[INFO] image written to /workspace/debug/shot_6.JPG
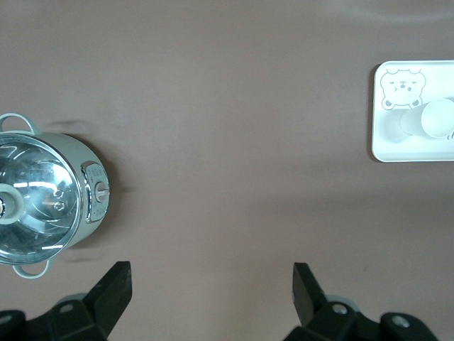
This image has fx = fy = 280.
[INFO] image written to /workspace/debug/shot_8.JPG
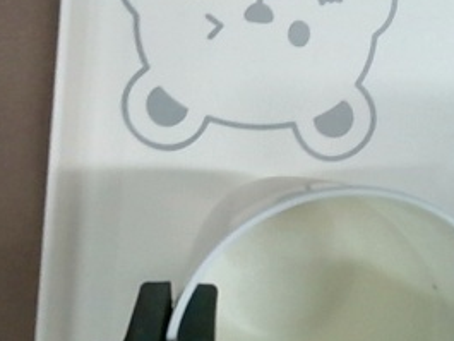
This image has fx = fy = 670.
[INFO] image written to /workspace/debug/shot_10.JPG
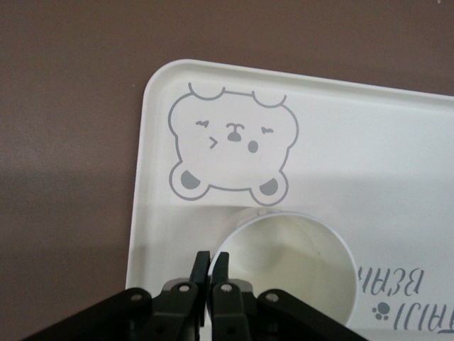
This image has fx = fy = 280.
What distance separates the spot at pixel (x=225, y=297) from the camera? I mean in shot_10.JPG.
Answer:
11.4 cm
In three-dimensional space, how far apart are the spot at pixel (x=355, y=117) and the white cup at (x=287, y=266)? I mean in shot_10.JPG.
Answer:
13.3 cm
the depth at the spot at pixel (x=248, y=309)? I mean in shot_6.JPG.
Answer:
66.2 cm
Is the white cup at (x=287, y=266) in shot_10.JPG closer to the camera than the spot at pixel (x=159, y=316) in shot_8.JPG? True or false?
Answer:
false
